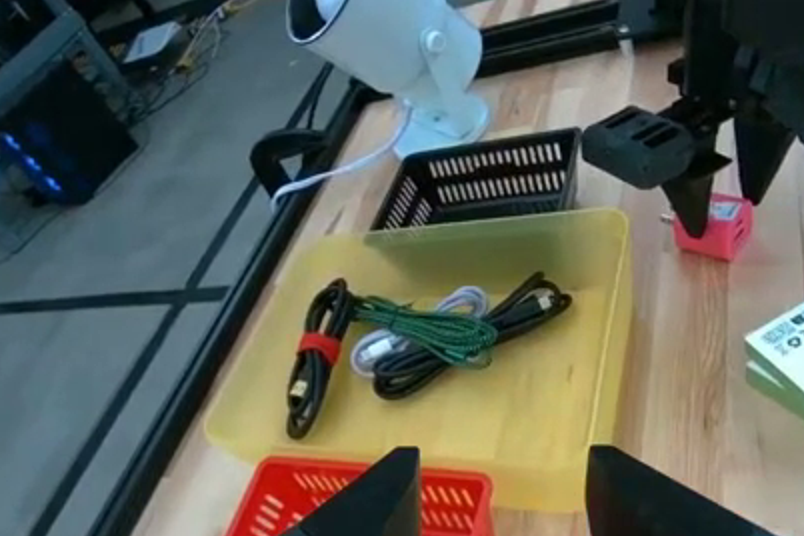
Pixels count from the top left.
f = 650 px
Horizontally, the gripper falls on this side of the red basket near column 297, row 485 in the photo: right
In this picture, the red basket near column 297, row 485 is positioned, with respect to the yellow plastic bin near column 511, row 419, to the left.
